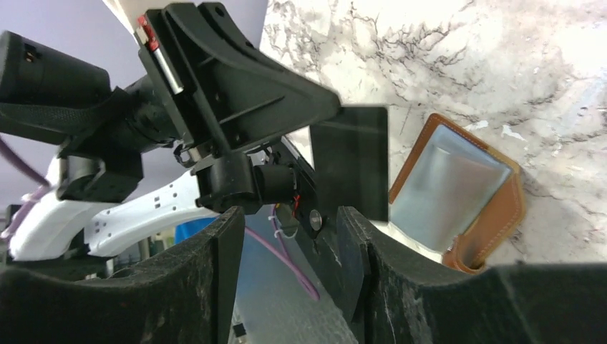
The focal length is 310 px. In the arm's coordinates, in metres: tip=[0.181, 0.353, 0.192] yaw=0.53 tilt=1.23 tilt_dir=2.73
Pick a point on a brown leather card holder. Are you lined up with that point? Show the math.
Brown leather card holder: pixel (500, 216)
Going straight down, the gripper lands at: (485, 194)
Gap right in the picture ≈ 0.023 m
Gap up in the picture ≈ -0.011 m
Picture right, in the arm's axes = (cos(yaw), sin(yaw)) = (cos(0.53), sin(0.53)) = (0.863, 0.506)
Picture up, in the arm's axes = (-sin(yaw), cos(yaw)) = (-0.506, 0.863)
Move = gap right × picture right + gap up × picture up = 0.023 × (0.863, 0.506) + (-0.011) × (-0.506, 0.863) = (0.025, 0.002) m
Target = tip + move = (0.181, 0.353) + (0.025, 0.002) = (0.206, 0.355) m
Length of the move = √(0.025² + 0.002²) = 0.025 m
Lined up (within 0.02 m)? 0.025 ≥ 0.02, so no
